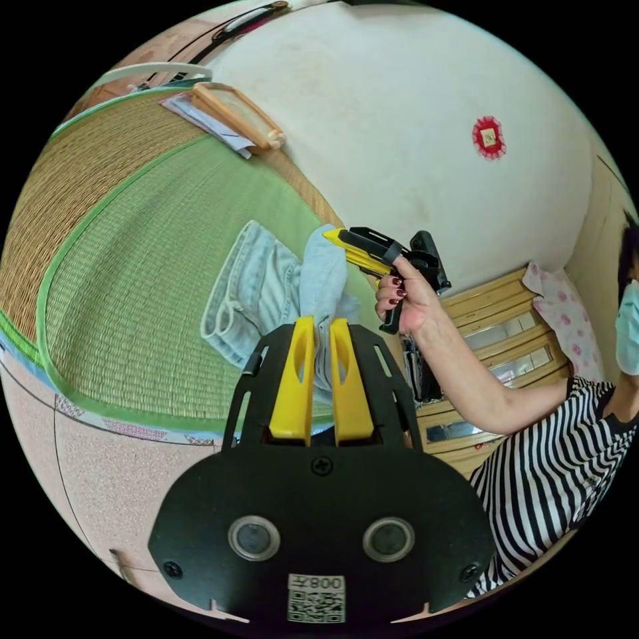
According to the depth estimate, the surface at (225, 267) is 0.192 meters from the camera.
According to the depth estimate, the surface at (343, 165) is 0.520 meters from the camera.
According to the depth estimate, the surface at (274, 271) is 0.238 meters from the camera.
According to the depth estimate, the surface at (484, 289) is 1.070 meters from the camera.
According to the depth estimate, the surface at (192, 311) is 0.147 meters from the camera.
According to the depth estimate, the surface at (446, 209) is 0.644 meters from the camera.
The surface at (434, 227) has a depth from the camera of 0.746 meters.
